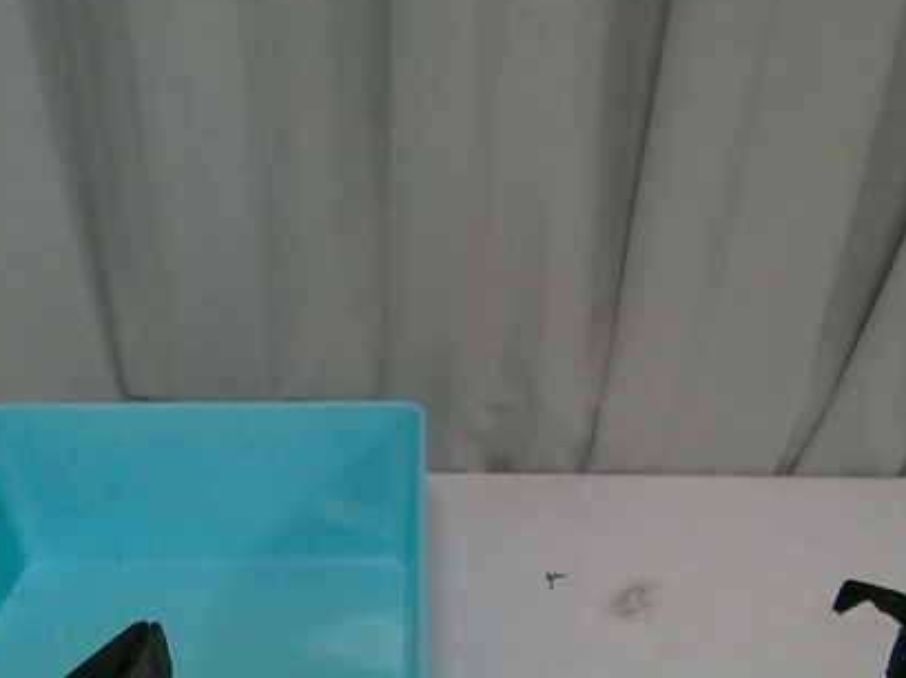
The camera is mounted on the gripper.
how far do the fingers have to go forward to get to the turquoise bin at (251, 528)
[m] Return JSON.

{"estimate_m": 0.340}

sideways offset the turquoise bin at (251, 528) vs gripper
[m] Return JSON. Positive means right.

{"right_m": -0.112}

